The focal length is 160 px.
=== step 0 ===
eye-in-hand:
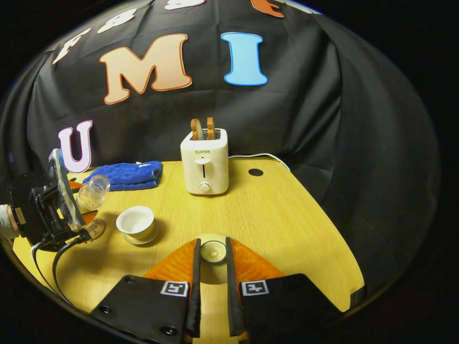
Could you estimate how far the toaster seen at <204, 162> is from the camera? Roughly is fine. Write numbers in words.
three hundred sixty millimetres
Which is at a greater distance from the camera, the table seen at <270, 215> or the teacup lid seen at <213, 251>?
the table
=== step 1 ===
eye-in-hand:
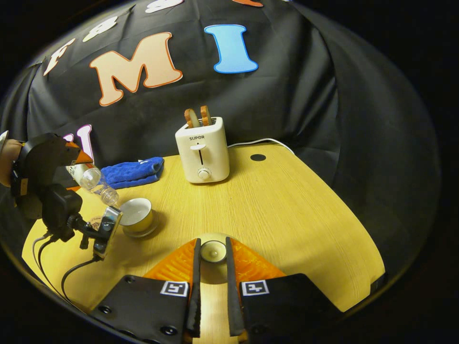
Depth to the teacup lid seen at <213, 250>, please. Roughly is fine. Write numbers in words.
one hundred twenty-four millimetres
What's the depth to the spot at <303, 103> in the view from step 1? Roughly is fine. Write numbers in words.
five hundred twenty-four millimetres
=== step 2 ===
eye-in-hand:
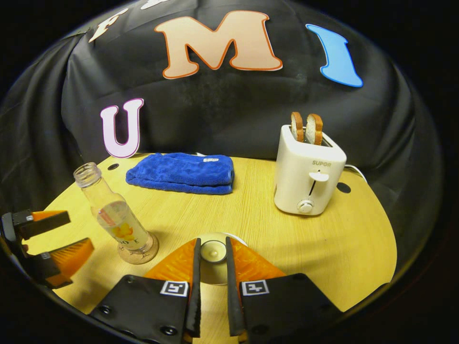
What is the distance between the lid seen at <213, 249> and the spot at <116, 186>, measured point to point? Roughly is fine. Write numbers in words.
four hundred sixty-nine millimetres
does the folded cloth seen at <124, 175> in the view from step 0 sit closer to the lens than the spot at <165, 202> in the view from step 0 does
no
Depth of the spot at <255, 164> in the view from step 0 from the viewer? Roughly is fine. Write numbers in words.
six hundred thirty-four millimetres
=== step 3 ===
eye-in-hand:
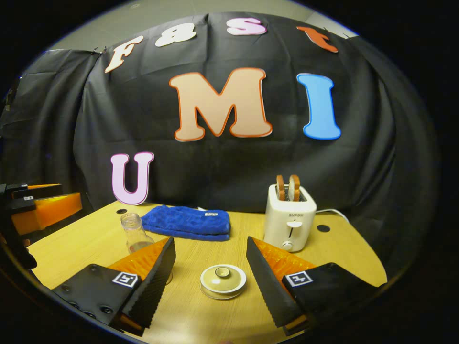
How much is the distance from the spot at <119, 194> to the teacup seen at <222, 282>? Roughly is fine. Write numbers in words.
six hundred seventy-six millimetres
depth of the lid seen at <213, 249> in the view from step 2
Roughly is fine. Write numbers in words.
one hundred twenty-four millimetres
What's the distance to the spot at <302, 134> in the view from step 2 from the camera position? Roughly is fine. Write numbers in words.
two hundred ninety-nine millimetres
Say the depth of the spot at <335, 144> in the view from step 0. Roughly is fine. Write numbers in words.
six hundred seven millimetres
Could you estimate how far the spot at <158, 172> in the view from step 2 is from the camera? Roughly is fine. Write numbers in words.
four hundred thirty-five millimetres
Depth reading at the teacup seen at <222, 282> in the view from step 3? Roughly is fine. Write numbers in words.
two hundred sixteen millimetres
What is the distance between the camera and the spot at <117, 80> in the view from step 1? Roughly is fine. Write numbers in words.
three hundred eighty-six millimetres
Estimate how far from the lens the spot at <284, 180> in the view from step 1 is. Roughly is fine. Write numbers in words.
three hundred ninety-three millimetres
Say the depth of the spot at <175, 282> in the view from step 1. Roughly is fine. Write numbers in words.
sixty-two millimetres
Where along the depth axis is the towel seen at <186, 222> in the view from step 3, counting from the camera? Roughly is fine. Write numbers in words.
four hundred eighty-four millimetres
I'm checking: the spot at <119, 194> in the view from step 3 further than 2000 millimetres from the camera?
no
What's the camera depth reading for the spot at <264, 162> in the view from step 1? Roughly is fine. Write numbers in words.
five hundred five millimetres
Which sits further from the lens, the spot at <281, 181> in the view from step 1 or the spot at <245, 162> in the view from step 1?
the spot at <245, 162> in the view from step 1
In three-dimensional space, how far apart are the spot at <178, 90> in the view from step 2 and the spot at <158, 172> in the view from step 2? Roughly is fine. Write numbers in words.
three hundred twenty-seven millimetres
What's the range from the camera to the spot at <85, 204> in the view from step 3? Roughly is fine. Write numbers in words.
five hundred forty-three millimetres
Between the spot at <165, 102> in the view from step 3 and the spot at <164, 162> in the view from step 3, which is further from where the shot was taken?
the spot at <164, 162> in the view from step 3
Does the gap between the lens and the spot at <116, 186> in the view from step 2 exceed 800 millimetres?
no
